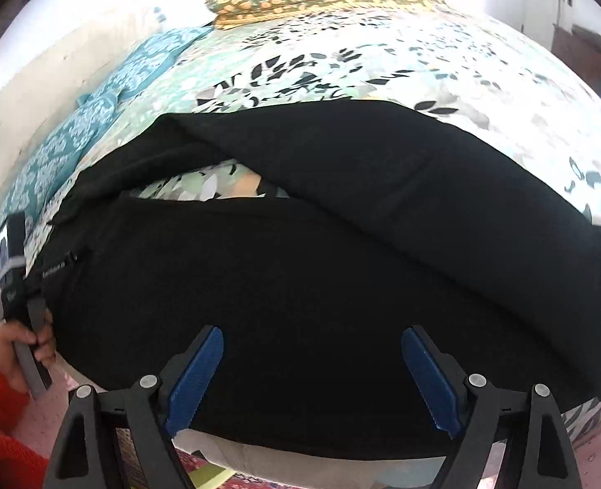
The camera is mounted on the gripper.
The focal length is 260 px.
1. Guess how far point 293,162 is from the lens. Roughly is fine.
Roughly 21 cm.
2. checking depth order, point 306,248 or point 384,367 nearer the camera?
Point 384,367.
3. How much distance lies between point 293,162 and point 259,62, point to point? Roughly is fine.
Roughly 40 cm.
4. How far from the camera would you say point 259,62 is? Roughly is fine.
Roughly 44 cm.
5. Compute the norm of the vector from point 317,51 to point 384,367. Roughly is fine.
Roughly 53 cm.
